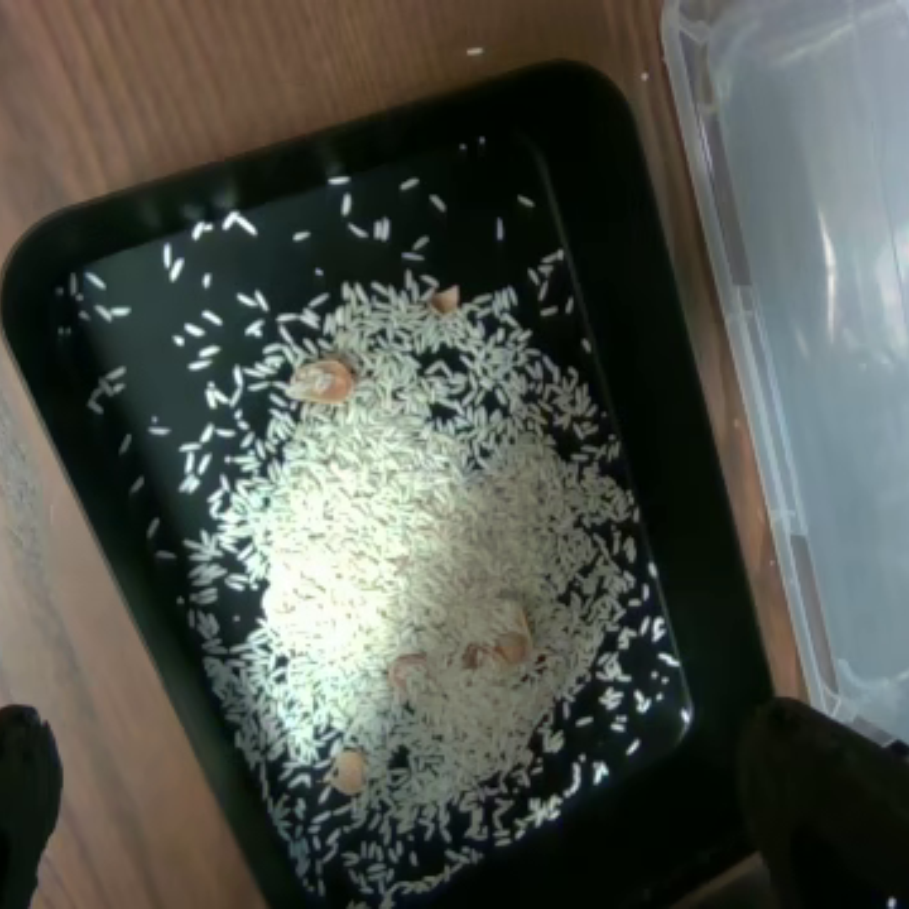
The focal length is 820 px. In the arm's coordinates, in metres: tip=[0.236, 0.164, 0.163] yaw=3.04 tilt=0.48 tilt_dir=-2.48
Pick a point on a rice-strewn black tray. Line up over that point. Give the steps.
Rice-strewn black tray: pixel (528, 137)
Where the gripper would land: (196, 491)
Error right in the picture ≈ 0.111 m
Error up in the picture ≈ 0.116 m
Picture right, in the arm's axes = (cos(yaw), sin(yaw)) = (cos(3.04), sin(3.04)) = (-0.995, 0.101)
Picture up, in the arm's axes = (-sin(yaw), cos(yaw)) = (-0.101, -0.995)
Move = error right * picture right + error up * picture up = 0.111 * (-0.995, 0.101) + 0.116 * (-0.101, -0.995) = (-0.122, -0.104) m
Goal = tip + move = (0.236, 0.164) + (-0.122, -0.104) = (0.114, 0.060) m
Length of the move = sqrt((-0.122)^2 + (-0.104)^2) = 0.160 m
Lined up to begin with (within 0.02 m)? 0.160 >= 0.02, so no
